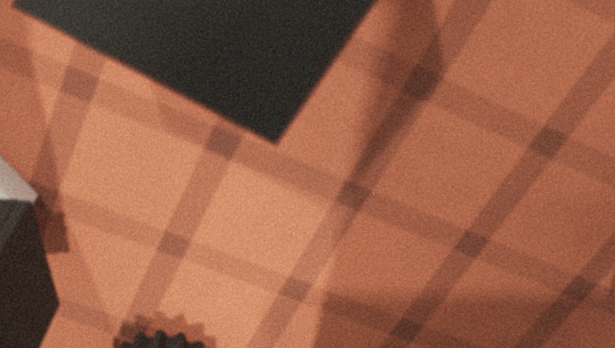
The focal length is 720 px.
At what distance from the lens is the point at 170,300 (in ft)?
0.479

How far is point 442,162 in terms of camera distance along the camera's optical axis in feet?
0.412

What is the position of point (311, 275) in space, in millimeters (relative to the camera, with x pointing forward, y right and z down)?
(141, 1, 20)

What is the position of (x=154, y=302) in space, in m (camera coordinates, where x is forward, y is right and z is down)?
(0.146, -0.030, 0.025)

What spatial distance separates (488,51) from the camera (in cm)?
11.4

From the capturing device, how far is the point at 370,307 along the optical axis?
0.476 ft

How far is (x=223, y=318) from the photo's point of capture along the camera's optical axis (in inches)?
5.83

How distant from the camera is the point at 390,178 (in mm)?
128

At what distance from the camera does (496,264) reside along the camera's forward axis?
0.138 m

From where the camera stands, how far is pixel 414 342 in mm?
150

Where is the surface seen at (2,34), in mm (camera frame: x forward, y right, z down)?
(116, -48, -22)

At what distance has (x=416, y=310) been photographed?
0.476 ft
